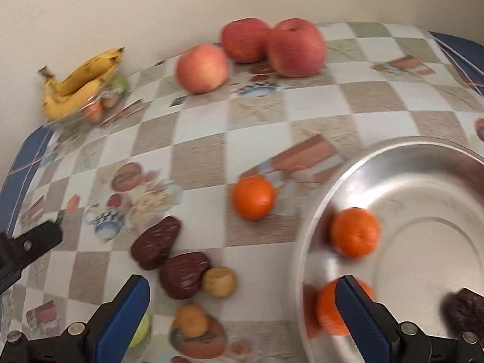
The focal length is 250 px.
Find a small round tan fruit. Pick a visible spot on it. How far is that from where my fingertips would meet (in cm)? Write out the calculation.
Where the fingertips would meet: at (242, 277), depth ≈ 12.9 cm
Small round tan fruit: at (220, 281), depth ≈ 17.1 cm
Forward = object depth - fingertip depth = 17.1 - 12.9 = 4.2 cm
Right of the fingertips ≈ -1.5 cm
Down from the fingertips ≈ 1.4 cm
Distance = sqrt(forward^2 + right^2 + down^2) = sqrt(4.2^2 + (-1.5)^2 + 1.4^2) = 4.7 cm
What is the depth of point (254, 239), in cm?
19.9
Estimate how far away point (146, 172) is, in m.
0.266
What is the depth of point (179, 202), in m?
0.235
